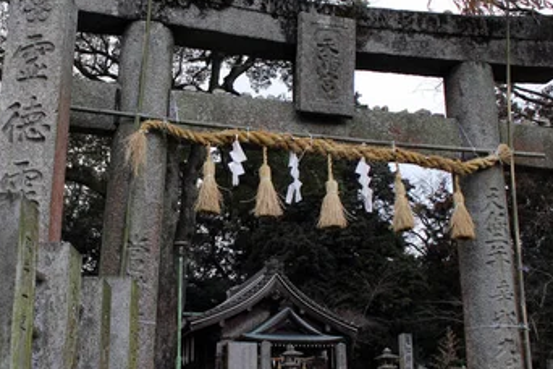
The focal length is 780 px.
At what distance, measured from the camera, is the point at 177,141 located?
6.72 meters

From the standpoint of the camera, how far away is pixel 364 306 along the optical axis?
24.8 metres

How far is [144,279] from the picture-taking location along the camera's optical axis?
6004mm

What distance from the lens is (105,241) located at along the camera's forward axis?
6.13m

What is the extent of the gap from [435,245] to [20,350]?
78.9 feet

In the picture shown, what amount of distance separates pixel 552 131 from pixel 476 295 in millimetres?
1913

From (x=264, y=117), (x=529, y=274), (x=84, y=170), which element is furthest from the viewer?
(x=529, y=274)

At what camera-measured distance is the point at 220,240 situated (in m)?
27.3

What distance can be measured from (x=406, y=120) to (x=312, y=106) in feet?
3.29

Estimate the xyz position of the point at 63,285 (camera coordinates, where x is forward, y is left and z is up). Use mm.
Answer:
(3339, 927, -441)

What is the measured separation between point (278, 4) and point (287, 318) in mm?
13986

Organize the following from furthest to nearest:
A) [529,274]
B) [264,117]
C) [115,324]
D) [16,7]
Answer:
[529,274] > [264,117] > [16,7] > [115,324]

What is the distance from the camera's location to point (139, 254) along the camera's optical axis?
6.04 m

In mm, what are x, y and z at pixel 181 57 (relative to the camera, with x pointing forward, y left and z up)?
(17143, 2085, 2792)

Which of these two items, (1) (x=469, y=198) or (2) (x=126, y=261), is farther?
(1) (x=469, y=198)

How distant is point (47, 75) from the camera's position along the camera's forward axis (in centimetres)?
561

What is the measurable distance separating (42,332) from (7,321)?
60cm

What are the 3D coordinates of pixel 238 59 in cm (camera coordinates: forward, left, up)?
(1731, 85, 277)

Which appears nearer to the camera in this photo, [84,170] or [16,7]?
[16,7]

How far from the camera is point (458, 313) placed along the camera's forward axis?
24208 millimetres

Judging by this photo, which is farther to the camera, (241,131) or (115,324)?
(241,131)

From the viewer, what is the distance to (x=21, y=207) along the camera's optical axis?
2.84 meters

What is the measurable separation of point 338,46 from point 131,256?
2784 mm
